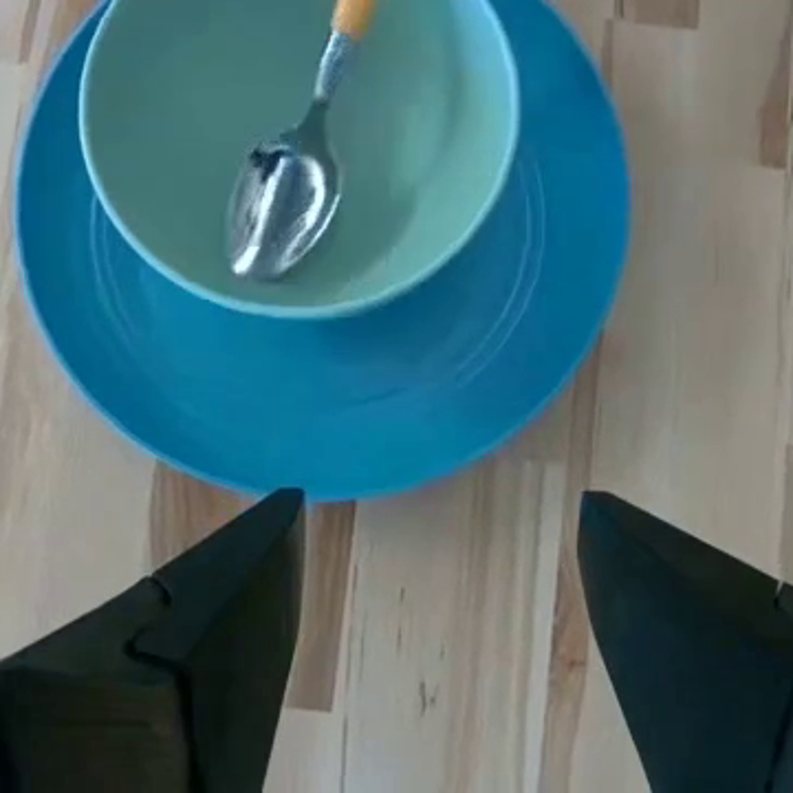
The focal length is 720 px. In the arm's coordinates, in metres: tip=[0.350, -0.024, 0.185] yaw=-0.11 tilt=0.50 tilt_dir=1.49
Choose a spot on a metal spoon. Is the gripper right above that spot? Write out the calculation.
Metal spoon: at (285, 199)
Going straight down, the gripper lands at: (422, 520)
Gap right in the picture ≈ -0.054 m
Gap up in the picture ≈ 0.125 m
Picture right, in the arm's axes = (cos(yaw), sin(yaw)) = (cos(-0.11), sin(-0.11)) = (0.994, -0.110)
Picture up, in the arm's axes = (-sin(yaw), cos(yaw)) = (0.110, 0.994)
Move = gap right × picture right + gap up × picture up = -0.054 × (0.994, -0.110) + 0.125 × (0.110, 0.994) = (-0.040, 0.130) m
New position = tip + move = (0.350, -0.024) + (-0.040, 0.130) = (0.310, 0.106) m
Distance to move = √((-0.040)² + 0.130²) = 0.136 m
Lined up (within 0.02 m)? 0.136 ≥ 0.02, so no
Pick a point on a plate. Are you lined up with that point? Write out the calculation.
Plate: at (344, 408)
Going straight down, the gripper lands at: (422, 520)
Gap right in the picture ≈ -0.033 m
Gap up in the picture ≈ 0.047 m
Picture right, in the arm's axes = (cos(yaw), sin(yaw)) = (cos(-0.11), sin(-0.11)) = (0.994, -0.110)
Picture up, in the arm's axes = (-sin(yaw), cos(yaw)) = (0.110, 0.994)
Move = gap right × picture right + gap up × picture up = -0.033 × (0.994, -0.110) + 0.047 × (0.110, 0.994) = (-0.028, 0.050) m
New position = tip + move = (0.350, -0.024) + (-0.028, 0.050) = (0.322, 0.026) m
Distance to move = √((-0.028)² + 0.050²) = 0.057 m
Lined up (within 0.02 m)? 0.057 ≥ 0.02, so no
